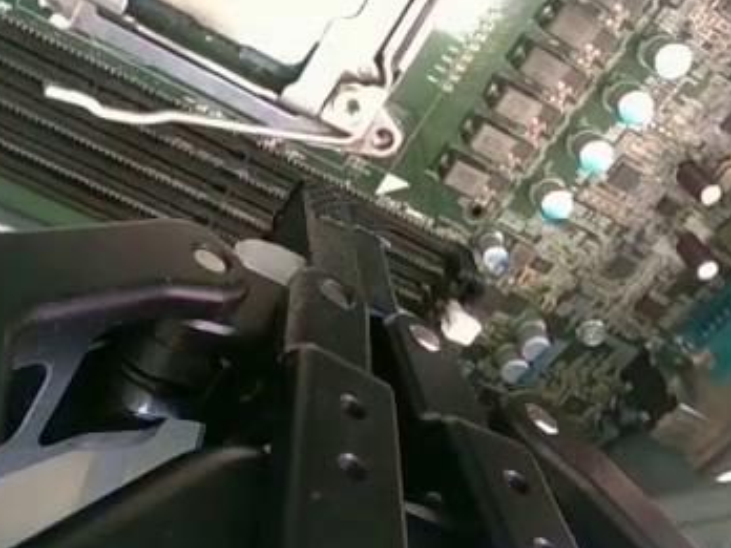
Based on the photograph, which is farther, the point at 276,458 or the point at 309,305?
the point at 309,305

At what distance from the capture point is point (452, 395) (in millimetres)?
114

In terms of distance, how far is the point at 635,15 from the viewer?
0.642 feet

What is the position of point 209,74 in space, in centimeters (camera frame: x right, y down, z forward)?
(-3.7, -4.7, 19.3)

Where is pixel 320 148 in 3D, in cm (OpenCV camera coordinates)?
(-1.1, -3.1, 20.7)

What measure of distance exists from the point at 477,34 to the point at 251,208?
2.71 inches

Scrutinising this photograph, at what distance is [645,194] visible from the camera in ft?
0.721

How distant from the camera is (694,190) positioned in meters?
0.210

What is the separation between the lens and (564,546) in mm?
88

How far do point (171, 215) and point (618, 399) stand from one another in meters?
0.141

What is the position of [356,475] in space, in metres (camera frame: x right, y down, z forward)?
(-0.001, 0.020, 0.084)

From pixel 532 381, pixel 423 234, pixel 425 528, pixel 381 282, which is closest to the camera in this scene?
pixel 425 528

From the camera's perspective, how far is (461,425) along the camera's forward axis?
10.3cm

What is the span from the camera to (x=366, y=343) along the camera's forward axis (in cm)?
11.3

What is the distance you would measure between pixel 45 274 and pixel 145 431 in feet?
0.093

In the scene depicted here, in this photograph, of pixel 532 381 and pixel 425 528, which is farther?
pixel 532 381

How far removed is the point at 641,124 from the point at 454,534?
0.480 ft

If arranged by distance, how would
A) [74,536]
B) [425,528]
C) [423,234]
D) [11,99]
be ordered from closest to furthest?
1. [74,536]
2. [425,528]
3. [11,99]
4. [423,234]

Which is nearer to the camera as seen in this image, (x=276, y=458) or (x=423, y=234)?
(x=276, y=458)

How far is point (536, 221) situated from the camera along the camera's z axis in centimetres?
22.2

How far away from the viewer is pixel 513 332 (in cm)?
24.0

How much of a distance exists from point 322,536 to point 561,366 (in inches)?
7.35
